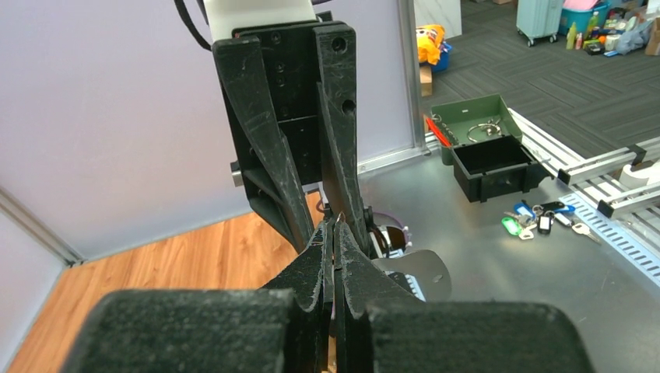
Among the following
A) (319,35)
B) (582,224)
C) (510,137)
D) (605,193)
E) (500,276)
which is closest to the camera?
(319,35)

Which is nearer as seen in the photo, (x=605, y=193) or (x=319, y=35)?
(x=319, y=35)

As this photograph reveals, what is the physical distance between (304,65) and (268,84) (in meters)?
0.02

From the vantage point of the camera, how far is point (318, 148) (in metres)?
0.21

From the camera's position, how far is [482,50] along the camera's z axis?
338.5cm

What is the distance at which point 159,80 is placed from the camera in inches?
28.12

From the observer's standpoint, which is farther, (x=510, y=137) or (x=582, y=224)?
(x=510, y=137)

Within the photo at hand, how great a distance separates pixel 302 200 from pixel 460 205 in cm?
63.2

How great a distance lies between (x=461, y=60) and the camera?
329.8 centimetres

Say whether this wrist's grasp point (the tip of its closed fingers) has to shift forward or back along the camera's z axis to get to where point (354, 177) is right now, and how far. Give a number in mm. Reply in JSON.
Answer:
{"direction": "forward", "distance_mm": 27}

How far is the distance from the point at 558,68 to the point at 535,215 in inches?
108.86

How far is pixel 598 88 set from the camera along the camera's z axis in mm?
2407

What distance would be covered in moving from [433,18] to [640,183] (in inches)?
140.69

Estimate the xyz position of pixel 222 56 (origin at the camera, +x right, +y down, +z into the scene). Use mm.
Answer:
(-54, -63, 158)

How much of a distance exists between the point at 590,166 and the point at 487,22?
4.00 metres

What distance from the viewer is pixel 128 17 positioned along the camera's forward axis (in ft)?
2.09

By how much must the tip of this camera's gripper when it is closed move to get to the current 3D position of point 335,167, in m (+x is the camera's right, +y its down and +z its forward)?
(0.001, -0.029, 0.026)

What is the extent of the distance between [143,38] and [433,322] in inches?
31.77

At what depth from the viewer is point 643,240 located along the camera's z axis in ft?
1.88

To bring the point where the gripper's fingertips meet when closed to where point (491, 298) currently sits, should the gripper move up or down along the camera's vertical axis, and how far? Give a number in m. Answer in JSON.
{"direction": "down", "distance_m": 0.164}

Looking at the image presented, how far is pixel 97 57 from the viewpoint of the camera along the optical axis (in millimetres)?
667

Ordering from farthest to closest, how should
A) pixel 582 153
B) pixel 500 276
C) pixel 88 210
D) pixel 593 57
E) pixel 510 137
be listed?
pixel 593 57, pixel 582 153, pixel 88 210, pixel 510 137, pixel 500 276

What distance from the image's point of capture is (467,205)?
72.8cm

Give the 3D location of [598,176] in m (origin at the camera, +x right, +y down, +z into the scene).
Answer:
(0.557, -0.028, 0.706)

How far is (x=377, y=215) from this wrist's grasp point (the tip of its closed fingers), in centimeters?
61.8

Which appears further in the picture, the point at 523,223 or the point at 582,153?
the point at 582,153

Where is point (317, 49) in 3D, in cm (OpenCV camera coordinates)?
(-1.0, -7.2, 17.1)
